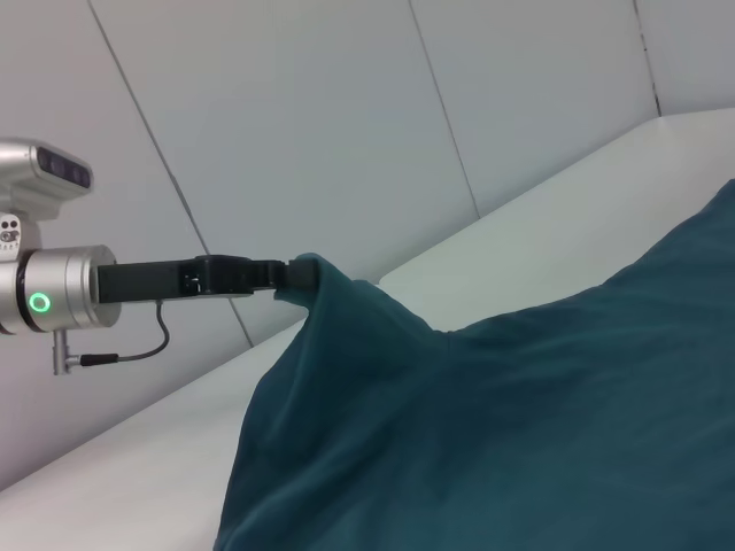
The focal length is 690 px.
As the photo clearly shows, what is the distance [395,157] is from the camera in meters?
0.964

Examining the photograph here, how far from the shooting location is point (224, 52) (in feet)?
2.695

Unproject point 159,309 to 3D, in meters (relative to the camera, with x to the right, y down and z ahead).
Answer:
(-0.249, 0.035, 0.811)

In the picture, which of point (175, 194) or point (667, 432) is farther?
point (175, 194)

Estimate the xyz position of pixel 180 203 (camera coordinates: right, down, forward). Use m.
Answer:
(-0.227, -0.089, 0.821)

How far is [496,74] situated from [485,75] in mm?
21

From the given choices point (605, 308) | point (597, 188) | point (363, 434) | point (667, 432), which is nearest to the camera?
point (667, 432)

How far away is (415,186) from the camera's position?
988 mm

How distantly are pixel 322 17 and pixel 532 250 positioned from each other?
39.2 cm

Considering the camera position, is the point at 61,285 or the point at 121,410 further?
the point at 121,410

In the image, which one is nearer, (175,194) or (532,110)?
(175,194)

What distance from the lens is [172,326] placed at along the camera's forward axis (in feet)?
2.760

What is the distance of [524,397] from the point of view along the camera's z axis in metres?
0.520

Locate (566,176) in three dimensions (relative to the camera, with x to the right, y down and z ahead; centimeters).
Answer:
(29.1, -15.6, 105.6)

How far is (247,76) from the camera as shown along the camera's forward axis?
0.840 metres

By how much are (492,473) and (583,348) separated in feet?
0.528

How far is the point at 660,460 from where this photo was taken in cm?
41.1

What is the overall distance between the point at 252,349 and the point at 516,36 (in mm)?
597

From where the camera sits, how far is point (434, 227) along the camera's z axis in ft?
3.329

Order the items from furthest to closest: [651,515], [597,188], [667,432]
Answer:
[597,188]
[667,432]
[651,515]

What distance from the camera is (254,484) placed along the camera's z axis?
1.727 feet

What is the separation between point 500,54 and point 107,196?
59.0 centimetres

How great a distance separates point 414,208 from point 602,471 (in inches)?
24.53
